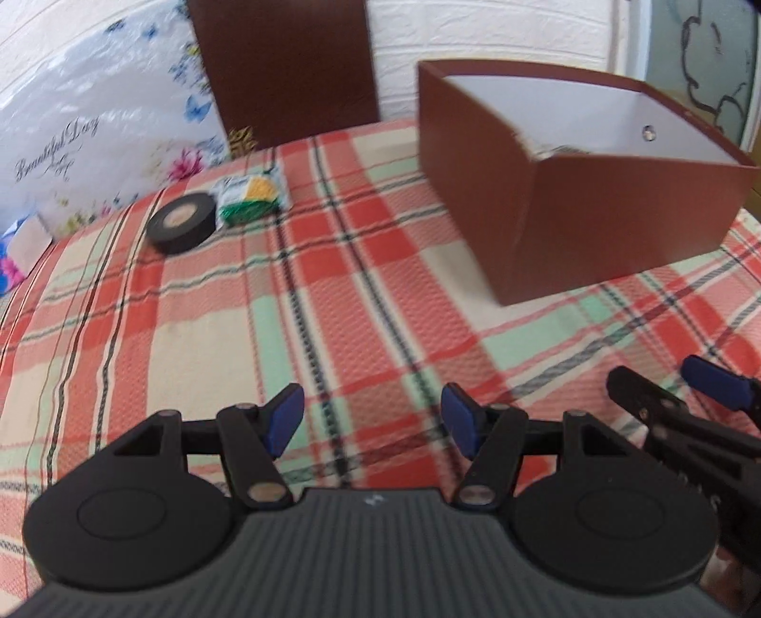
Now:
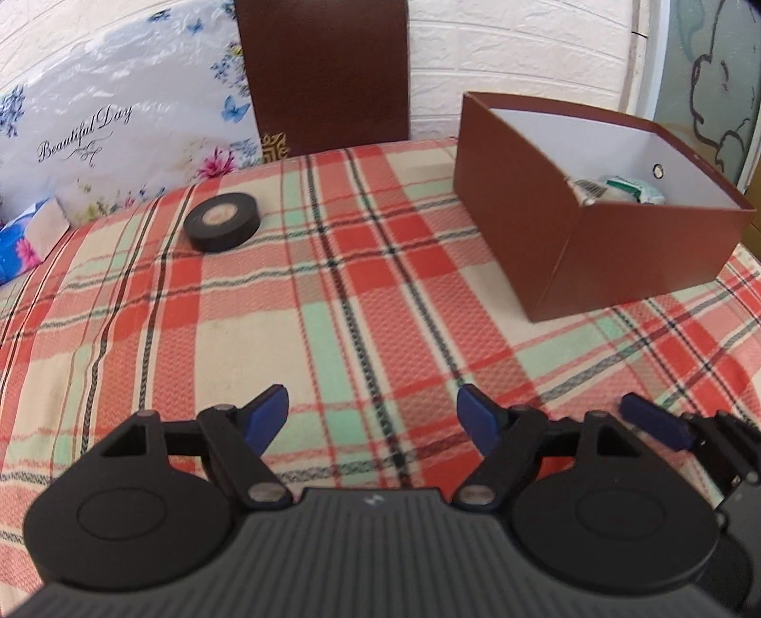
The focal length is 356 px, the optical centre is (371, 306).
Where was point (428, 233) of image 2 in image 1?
[389, 215]
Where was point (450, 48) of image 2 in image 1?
[416, 24]
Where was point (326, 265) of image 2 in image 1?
[278, 257]
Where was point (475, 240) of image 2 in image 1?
[440, 219]
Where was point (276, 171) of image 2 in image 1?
[241, 166]
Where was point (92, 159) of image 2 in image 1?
[66, 173]
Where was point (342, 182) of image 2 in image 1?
[304, 171]
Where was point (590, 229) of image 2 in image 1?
[553, 191]
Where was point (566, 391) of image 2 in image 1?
[544, 384]
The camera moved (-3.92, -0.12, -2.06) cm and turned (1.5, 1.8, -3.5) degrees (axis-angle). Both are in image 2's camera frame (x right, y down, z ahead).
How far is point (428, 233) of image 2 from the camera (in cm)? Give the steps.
Same point in image 1: (389, 215)
Lens distortion: small
Without the rotation = (389, 215) rotated by (-1.5, -1.8, 3.5) degrees = (383, 226)
Shift in x = 383 − 428 = -45 px
Pixels from centre = 383 − 371 = 12 px
Depth = (focal length × move right − pixels from centre × move ahead) ÷ shift = (356 × (-3.92) − 12 × (-2.06)) ÷ (-45) = (-1395.52 − (-24.72)) ÷ (-45) = -1370.8 ÷ (-45) = 30.5 cm
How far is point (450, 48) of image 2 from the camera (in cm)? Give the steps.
Same point in image 1: (416, 24)
Lens distortion: too large to triangulate
Depth ≈ 39.4 cm
